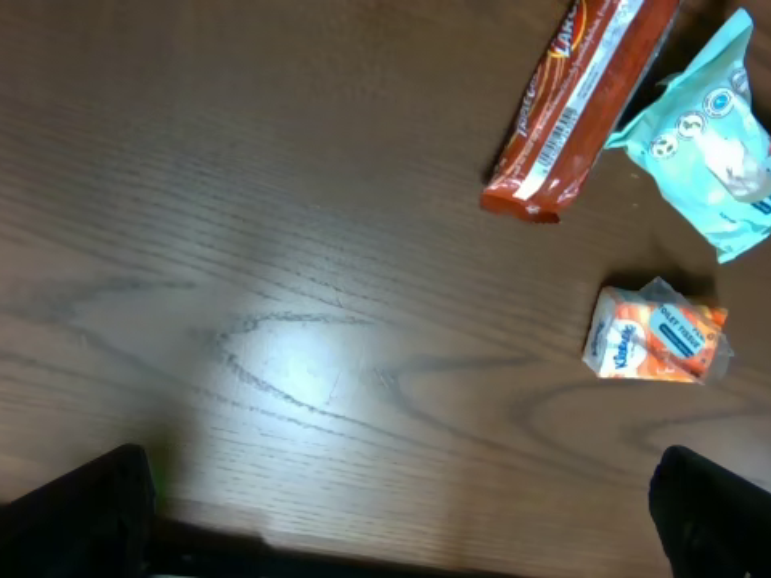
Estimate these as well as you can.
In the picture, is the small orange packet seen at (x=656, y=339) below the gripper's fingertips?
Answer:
Nope.
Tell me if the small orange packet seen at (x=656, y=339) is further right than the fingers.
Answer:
Yep.
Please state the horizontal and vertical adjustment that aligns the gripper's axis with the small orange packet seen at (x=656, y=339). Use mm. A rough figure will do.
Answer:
155 mm right, 93 mm down.
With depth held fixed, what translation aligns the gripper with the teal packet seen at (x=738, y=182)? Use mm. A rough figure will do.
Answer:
175 mm right, 4 mm up.
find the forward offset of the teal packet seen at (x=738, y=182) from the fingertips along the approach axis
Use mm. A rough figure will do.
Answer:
196 mm.
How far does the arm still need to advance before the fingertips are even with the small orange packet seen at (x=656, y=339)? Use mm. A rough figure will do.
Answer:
198 mm.
